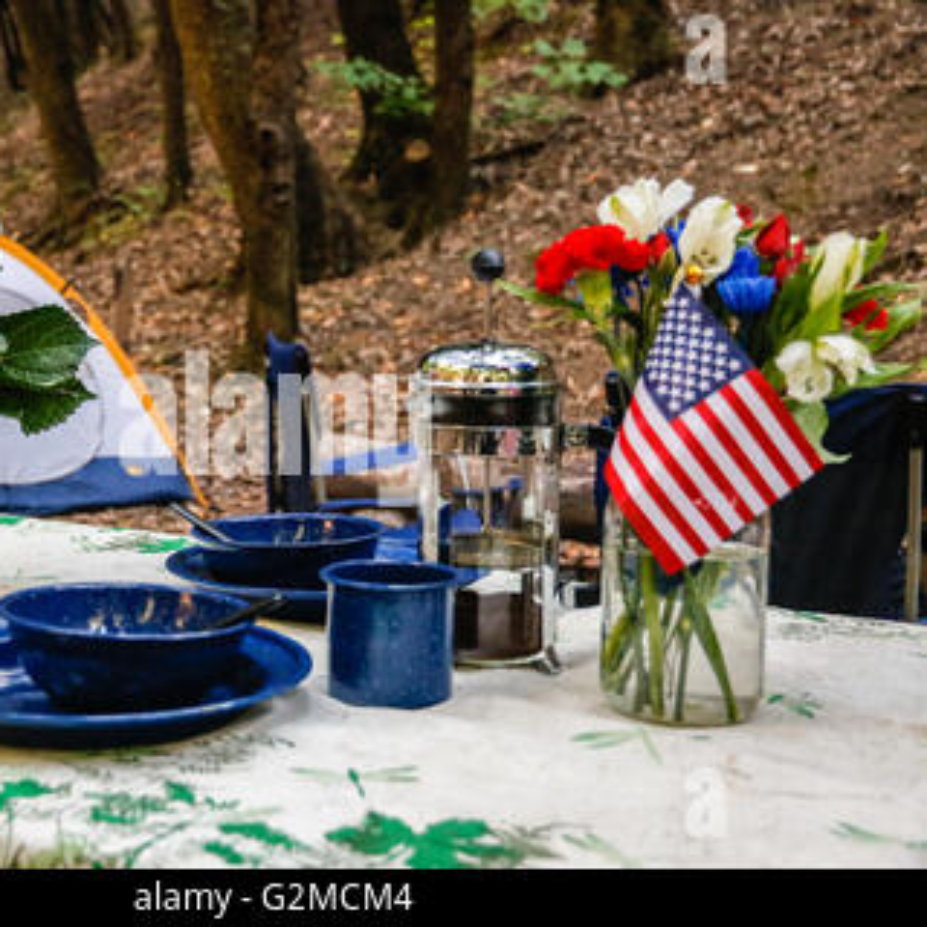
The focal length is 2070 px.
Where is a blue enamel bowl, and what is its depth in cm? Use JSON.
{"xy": [123, 641], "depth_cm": 116.9}
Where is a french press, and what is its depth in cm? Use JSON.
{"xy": [493, 488], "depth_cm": 138.8}
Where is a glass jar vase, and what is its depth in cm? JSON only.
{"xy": [685, 630], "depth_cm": 121.6}
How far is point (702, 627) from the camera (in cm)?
121.3
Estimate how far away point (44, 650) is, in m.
1.183
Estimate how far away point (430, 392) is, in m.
1.351
